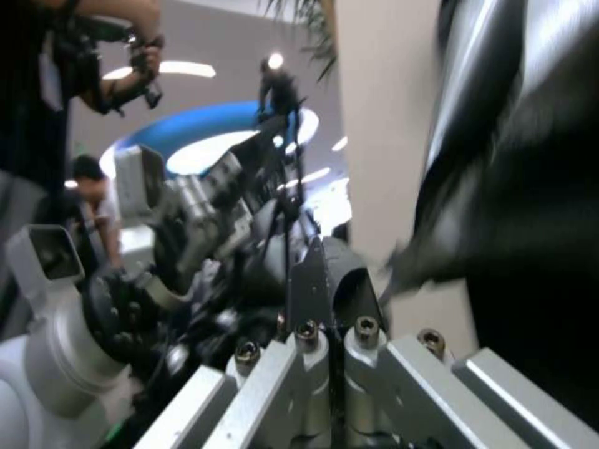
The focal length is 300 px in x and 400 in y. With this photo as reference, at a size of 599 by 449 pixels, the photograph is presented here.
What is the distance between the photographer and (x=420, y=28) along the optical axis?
0.526 metres

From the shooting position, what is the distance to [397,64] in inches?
23.61

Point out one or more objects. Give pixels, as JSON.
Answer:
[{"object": "bag", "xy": [518, 187]}]
